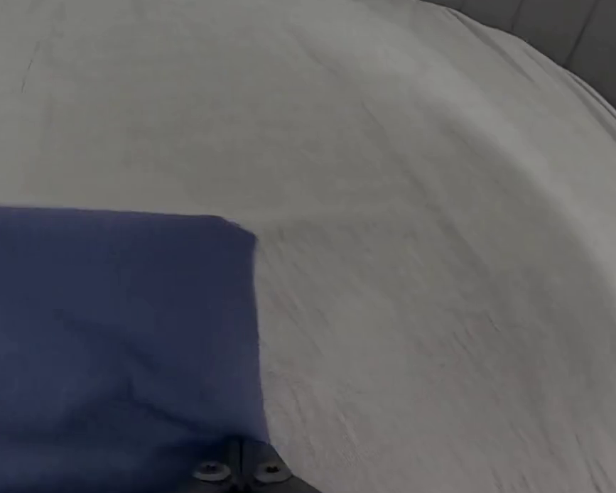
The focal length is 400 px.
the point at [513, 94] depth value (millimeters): 446
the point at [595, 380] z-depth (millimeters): 175
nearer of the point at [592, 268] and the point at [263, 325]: point at [263, 325]
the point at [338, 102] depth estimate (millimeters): 288
